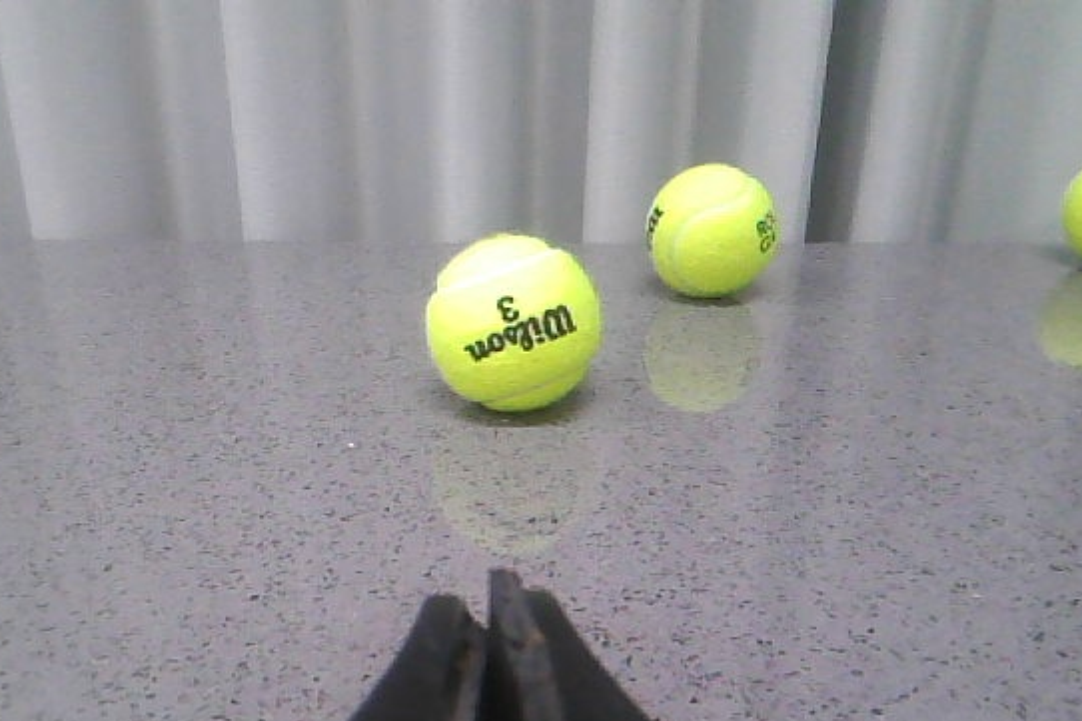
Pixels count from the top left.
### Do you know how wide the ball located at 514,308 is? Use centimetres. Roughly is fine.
About 7cm across.

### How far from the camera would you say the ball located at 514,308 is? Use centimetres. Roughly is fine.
The ball located at 514,308 sits about 36cm away.

